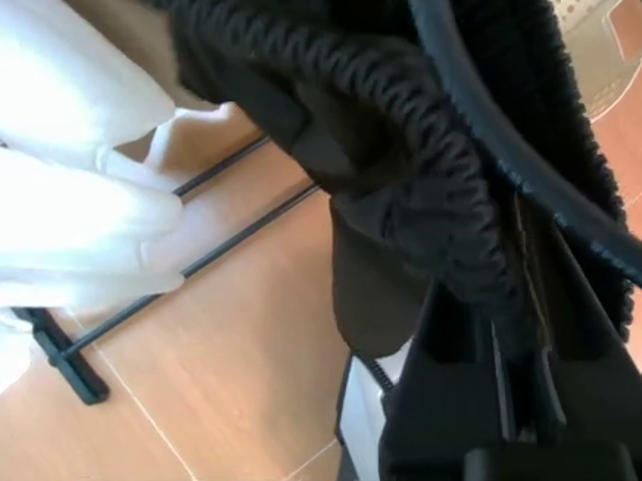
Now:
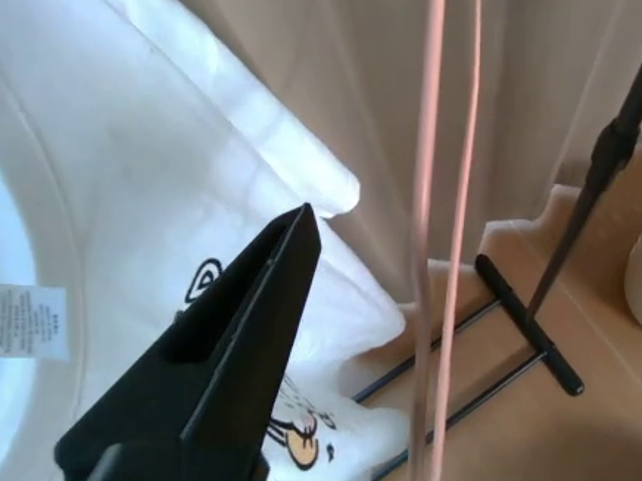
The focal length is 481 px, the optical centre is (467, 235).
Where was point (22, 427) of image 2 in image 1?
out of view
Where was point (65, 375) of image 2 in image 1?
out of view
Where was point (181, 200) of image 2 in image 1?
out of view
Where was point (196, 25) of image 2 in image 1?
out of view
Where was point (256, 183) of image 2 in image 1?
out of view
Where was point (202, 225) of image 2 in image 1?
out of view
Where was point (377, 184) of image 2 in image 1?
out of view
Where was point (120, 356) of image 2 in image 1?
out of view
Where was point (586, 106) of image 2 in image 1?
out of view
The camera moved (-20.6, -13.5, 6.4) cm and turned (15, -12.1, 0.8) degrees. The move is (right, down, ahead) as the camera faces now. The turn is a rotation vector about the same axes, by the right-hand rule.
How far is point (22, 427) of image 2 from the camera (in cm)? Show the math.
Same point in image 1: out of view, so can't triangulate
Depth ≈ 16.6 cm
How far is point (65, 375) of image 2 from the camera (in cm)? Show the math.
Same point in image 1: out of view, so can't triangulate
Depth ≈ 18.7 cm
